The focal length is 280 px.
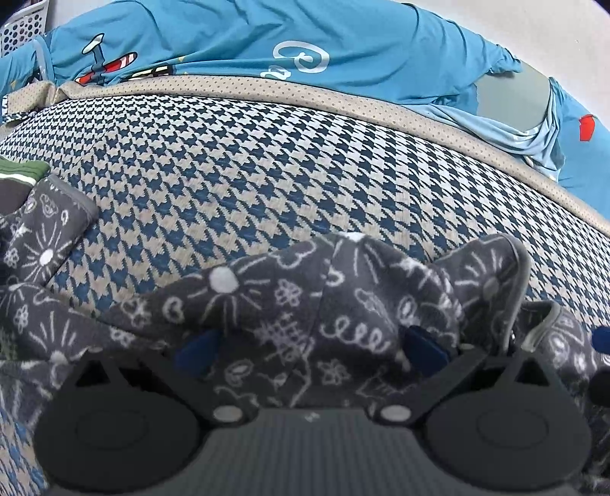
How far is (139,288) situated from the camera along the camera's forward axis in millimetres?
160

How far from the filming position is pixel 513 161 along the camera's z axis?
0.310 m

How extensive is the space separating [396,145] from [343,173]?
9.5cm

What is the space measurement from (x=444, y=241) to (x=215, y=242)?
0.578 feet

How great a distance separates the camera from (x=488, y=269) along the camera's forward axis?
0.158m

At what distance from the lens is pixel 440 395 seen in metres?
0.065

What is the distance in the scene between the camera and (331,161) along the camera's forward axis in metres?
0.253

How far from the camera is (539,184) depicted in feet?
1.016

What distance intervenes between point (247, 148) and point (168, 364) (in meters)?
0.224

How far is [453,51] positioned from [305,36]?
0.197 meters

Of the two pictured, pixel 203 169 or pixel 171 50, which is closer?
pixel 203 169

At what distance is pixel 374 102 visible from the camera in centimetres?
31.7

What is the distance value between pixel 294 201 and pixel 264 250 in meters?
0.052

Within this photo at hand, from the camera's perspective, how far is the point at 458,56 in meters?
0.264

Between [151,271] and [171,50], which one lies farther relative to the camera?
[171,50]

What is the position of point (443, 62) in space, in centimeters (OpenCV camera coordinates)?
(17.2, -26.4, 27.3)

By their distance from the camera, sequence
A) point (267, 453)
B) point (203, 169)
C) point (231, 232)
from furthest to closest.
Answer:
point (203, 169), point (231, 232), point (267, 453)

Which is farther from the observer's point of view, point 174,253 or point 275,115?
point 275,115

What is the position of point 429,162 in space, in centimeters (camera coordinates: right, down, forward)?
(12.9, -11.1, 28.0)

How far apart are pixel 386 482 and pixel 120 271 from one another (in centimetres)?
19.4

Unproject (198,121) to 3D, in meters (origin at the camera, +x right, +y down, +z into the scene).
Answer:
(-0.128, -0.161, 0.274)

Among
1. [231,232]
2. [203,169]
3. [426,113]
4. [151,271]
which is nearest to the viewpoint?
[151,271]

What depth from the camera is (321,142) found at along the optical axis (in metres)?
0.270
